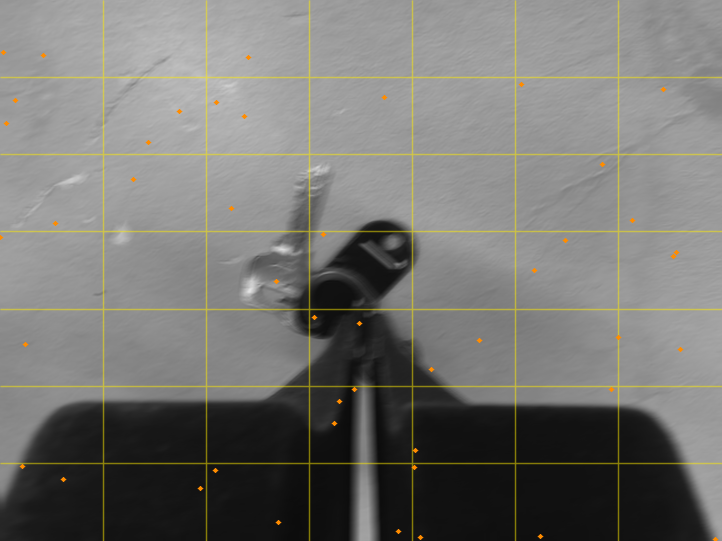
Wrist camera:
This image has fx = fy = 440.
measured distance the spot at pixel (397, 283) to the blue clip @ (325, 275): 1 inch
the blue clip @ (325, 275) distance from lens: 6 inches
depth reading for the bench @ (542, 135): 5 inches
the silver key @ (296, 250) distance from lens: 6 inches
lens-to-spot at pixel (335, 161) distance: 5 inches
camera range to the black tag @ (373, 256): 6 inches
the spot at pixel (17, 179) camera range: 5 inches
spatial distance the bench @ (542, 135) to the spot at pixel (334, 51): 3 inches
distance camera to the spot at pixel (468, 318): 6 inches
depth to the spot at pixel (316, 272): 6 inches
